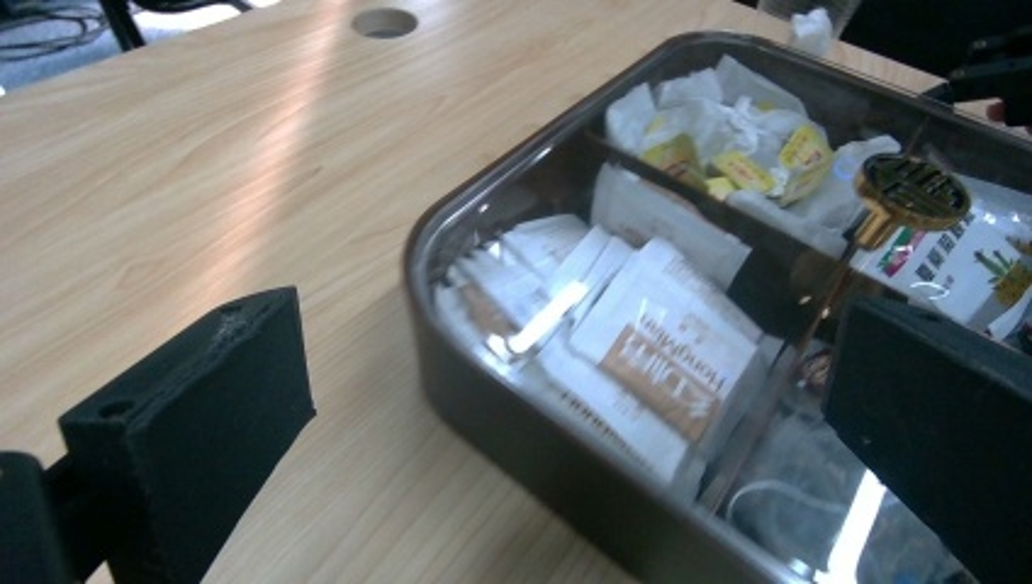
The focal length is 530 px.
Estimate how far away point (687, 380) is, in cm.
18.7
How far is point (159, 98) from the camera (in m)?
0.33
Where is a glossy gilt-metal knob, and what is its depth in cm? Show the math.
Location: (916, 198)
Opposite edges: (865, 201), (968, 197)
Size in pixels = sqrt((968 - 865)^2 + (201 - 197)^2) = 103 px
Actual size ≈ 3.1 cm
Distance from the camera = focal length * actual size / size in pixels = 530 * 3.1 / 103 = 16.0 cm
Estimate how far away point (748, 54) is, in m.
0.29
